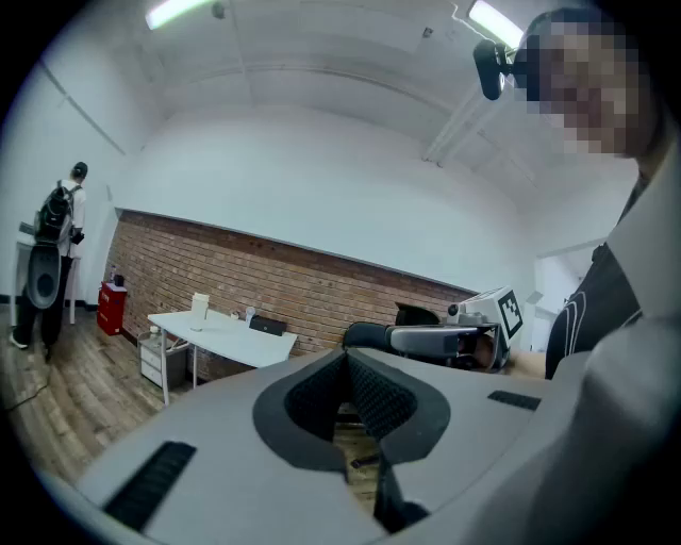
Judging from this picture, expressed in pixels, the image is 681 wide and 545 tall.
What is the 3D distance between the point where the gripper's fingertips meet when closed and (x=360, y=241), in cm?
114.3

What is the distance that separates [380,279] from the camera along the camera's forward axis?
133.3cm

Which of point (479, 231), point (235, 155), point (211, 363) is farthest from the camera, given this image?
point (479, 231)

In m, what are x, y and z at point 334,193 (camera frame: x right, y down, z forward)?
(-0.052, -0.649, 1.237)

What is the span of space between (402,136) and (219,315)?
2.552 meters

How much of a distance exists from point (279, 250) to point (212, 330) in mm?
757

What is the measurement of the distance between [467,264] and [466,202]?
0.735 m

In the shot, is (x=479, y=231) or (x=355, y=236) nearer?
(x=355, y=236)

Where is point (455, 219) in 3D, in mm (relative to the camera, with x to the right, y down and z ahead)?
(1161, -531, 1381)

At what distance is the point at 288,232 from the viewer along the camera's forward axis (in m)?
1.143

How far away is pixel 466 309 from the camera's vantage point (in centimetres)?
19.2

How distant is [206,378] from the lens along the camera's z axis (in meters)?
0.995

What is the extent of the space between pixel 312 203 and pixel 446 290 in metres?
1.465

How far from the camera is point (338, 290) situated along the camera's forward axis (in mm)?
1275

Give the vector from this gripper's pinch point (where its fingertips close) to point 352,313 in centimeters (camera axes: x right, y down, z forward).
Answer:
(8.6, 27.8, 115.4)

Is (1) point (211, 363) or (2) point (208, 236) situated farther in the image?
(2) point (208, 236)

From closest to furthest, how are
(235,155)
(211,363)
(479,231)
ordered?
(211,363)
(235,155)
(479,231)

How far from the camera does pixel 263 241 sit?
1245 mm

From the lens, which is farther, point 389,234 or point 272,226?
point 389,234

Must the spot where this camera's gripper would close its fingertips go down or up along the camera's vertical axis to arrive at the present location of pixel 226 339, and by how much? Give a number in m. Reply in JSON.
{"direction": "down", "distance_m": 0.302}

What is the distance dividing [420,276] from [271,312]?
4.053 ft

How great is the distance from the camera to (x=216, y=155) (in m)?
1.133

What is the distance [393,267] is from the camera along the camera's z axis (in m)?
1.212

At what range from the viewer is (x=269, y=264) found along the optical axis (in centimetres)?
122.8

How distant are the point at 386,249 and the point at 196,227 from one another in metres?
1.724

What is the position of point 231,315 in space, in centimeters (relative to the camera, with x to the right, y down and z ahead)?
(-83.4, 33.1, 106.5)

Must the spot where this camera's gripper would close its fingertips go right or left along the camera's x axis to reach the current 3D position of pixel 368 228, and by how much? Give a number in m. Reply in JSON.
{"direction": "right", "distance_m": 0.210}
